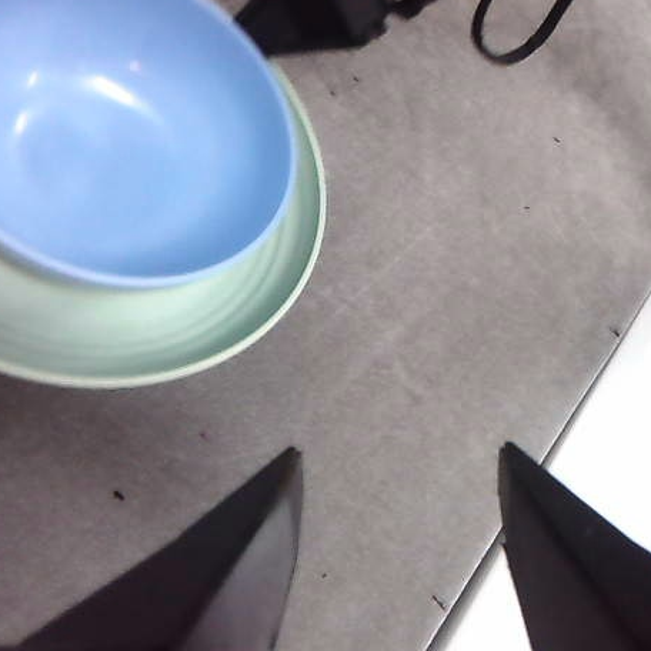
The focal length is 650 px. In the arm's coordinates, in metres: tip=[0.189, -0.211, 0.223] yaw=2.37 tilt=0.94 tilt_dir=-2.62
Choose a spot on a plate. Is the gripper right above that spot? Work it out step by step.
Plate: at (19, 321)
Where the gripper would land: (249, 596)
Gap right in the image ≈ -0.108 m
Gap up in the image ≈ 0.089 m
Image right, in the arm's axes = (cos(yaw), sin(yaw)) = (cos(2.37), sin(2.37)) = (-0.717, 0.697)
Image up, in the arm's axes = (-sin(yaw), cos(yaw)) = (-0.697, -0.717)
Move = gap right * image right + gap up * image up = -0.108 * (-0.717, 0.697) + 0.089 * (-0.697, -0.717) = (0.015, -0.139) m
Goal = tip + move = (0.189, -0.211) + (0.015, -0.139) = (0.204, -0.350) m
Distance to move = sqrt(0.015^2 + (-0.139)^2) = 0.140 m
Lined up (within 0.02 m)? 0.140 >= 0.02, so no
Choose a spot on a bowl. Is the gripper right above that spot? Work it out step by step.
Bowl: at (114, 130)
Where the gripper would land: (249, 596)
Gap right in the image ≈ -0.092 m
Gap up in the image ≈ 0.184 m
Image right, in the arm's axes = (cos(yaw), sin(yaw)) = (cos(2.37), sin(2.37)) = (-0.717, 0.697)
Image up, in the arm's axes = (-sin(yaw), cos(yaw)) = (-0.697, -0.717)
Move = gap right * image right + gap up * image up = -0.092 * (-0.717, 0.697) + 0.184 * (-0.697, -0.717) = (-0.062, -0.196) m
Goal = tip + move = (0.189, -0.211) + (-0.062, -0.196) = (0.127, -0.407) m
Distance to move = sqrt((-0.062)^2 + (-0.196)^2) = 0.206 m
Lined up (within 0.02 m)? 0.206 >= 0.02, so no
